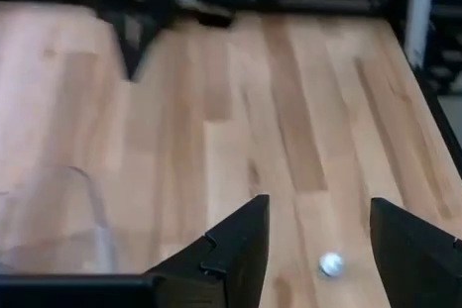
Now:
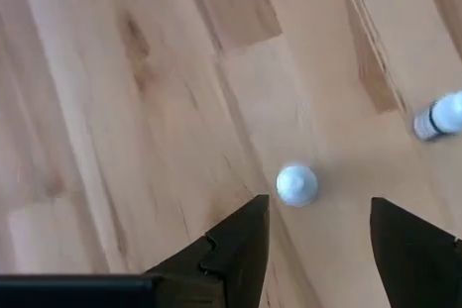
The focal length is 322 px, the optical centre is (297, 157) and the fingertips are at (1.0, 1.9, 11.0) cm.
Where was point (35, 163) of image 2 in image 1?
[185, 224]
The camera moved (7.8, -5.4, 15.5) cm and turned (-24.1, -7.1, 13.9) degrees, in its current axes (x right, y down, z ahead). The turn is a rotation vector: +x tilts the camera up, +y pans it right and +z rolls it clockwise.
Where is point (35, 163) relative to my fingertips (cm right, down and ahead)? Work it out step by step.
Same point in image 1: (185, 224)
Lens distortion: small
With the camera's turn undone = (185, 224) rotated by (24.1, 7.1, -13.9) degrees = (231, 107)
Parallax in x = 231 − 35 = 196 px
Pixels from centre = 231 − 297 = -66 px
Depth = (focal length × move right − pixels from centre × move ahead) / parallax = (322 × 7.8 − (-66) × 15.5) / 196 = (2511.6 − (-1023)) / 196 = 3534.6 / 196 = 18.0 cm
Right of the camera ≈ -14.8 cm
Down from the camera ≈ 0.4 cm
Offset = (right, down, depth) − fingertips = (-14.8, 0.4, 18.0) − (1.0, 1.9, 11.0) = (-15.8, -1.5, 7.0) cm
Between the fingers? no
